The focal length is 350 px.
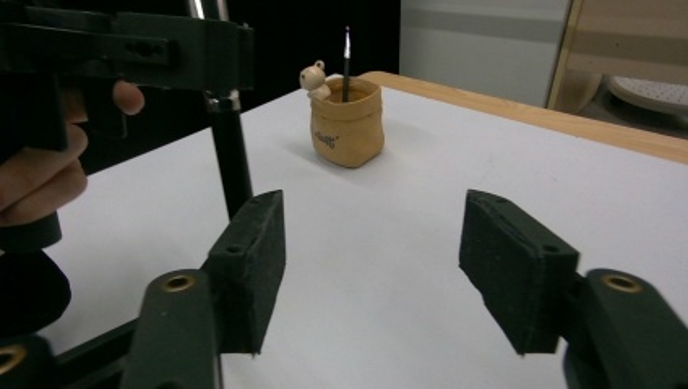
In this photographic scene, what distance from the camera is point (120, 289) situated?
0.28m

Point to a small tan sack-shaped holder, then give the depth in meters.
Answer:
[346,122], 0.355 meters

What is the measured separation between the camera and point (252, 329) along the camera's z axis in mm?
74

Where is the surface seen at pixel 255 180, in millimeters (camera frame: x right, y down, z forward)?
(-97, -15, 391)

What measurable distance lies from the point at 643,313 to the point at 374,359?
18.2cm

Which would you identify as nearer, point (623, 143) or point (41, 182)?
point (41, 182)

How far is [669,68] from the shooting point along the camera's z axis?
1.10 metres

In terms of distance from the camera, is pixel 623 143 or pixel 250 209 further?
pixel 623 143

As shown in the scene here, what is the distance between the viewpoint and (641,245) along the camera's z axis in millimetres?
262

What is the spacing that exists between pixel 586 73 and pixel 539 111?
131.5cm

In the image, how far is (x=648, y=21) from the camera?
1.08 m

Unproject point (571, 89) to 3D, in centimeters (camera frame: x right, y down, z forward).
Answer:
(94.0, -42.8, 143.7)

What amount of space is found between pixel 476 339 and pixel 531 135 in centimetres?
27.5

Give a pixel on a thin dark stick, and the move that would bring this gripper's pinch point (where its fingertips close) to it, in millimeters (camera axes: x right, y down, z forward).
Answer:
[346,62], offset (-5, -154, 281)

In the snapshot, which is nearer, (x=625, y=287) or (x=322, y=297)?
(x=625, y=287)

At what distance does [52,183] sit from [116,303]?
5.10 inches

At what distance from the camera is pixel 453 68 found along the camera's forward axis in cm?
155.1

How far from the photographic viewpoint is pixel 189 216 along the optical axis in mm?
352

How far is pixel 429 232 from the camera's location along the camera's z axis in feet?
0.98
